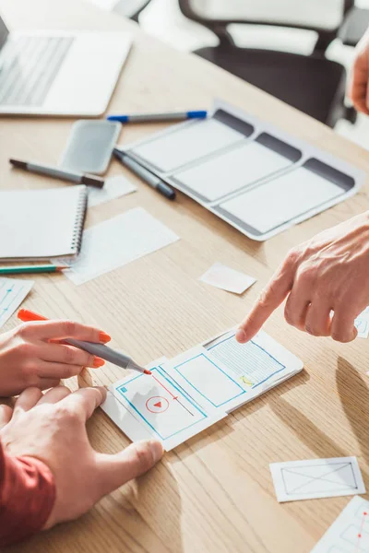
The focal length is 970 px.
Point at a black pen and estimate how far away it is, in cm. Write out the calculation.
Pixel: (58, 173)
Edge pixels: (9, 161), (103, 183)
Span in pixels = sqrt((103 - 9)^2 + (183 - 161)^2) = 97 px
Physical span ≈ 12.5 cm
Distance = focal length * physical span / span in pixels = 970 * 12.5 / 97 = 125.0 cm
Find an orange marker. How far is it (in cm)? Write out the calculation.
Pixel: (91, 346)
Edge pixels: (18, 311), (150, 373)
Span in pixels = sqrt((150 - 18)^2 + (373 - 311)^2) = 146 px
Physical span ≈ 14.8 cm
Distance = focal length * physical span / span in pixels = 970 * 14.8 / 146 = 98.3 cm
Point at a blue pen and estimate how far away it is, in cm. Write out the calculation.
Pixel: (159, 116)
Edge pixels: (108, 119), (207, 114)
Span in pixels = sqrt((207 - 108)^2 + (119 - 114)^2) = 99 px
Physical span ≈ 14.0 cm
Distance = focal length * physical span / span in pixels = 970 * 14.0 / 99 = 137.2 cm
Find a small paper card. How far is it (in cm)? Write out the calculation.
Pixel: (316, 478)
Edge pixels: (273, 481), (362, 476)
Span in pixels = sqrt((362 - 273)^2 + (481 - 476)^2) = 89 px
Physical span ≈ 8.1 cm
Distance = focal length * physical span / span in pixels = 970 * 8.1 / 89 = 88.3 cm
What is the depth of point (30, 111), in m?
1.41
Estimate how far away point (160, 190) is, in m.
1.23
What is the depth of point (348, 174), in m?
1.22
